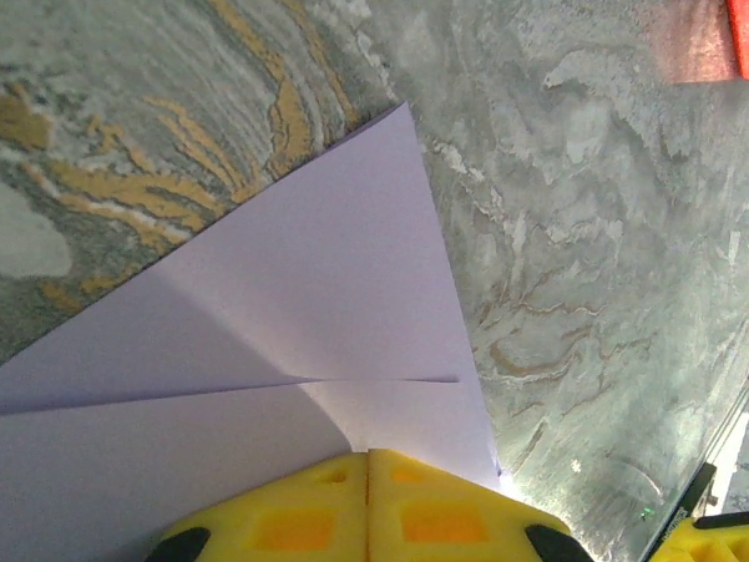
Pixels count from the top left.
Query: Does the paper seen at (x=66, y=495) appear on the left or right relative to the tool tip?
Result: left
